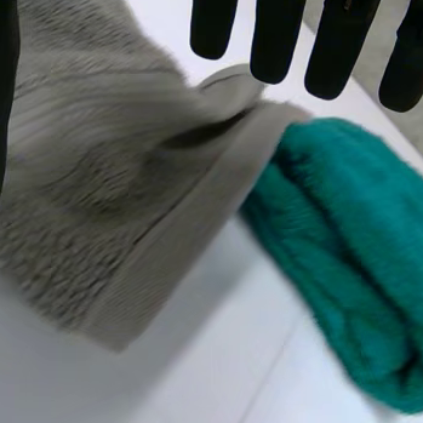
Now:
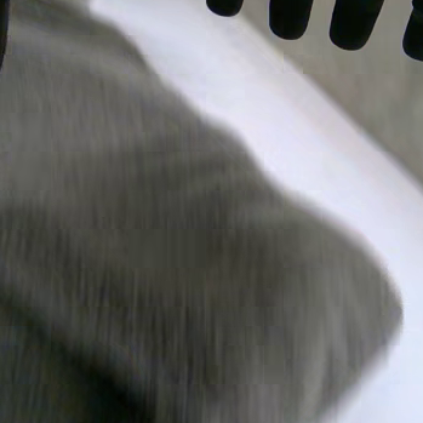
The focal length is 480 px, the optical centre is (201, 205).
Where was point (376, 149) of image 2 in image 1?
out of view
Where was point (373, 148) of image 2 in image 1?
out of view
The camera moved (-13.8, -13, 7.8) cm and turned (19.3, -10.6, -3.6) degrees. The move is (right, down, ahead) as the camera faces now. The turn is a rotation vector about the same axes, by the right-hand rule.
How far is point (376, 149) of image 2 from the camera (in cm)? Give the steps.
Same point in image 1: out of view, so can't triangulate
Estimated depth: about 62.9 cm
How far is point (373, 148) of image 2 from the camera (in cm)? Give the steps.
Same point in image 1: out of view, so can't triangulate
Estimated depth: about 62.5 cm
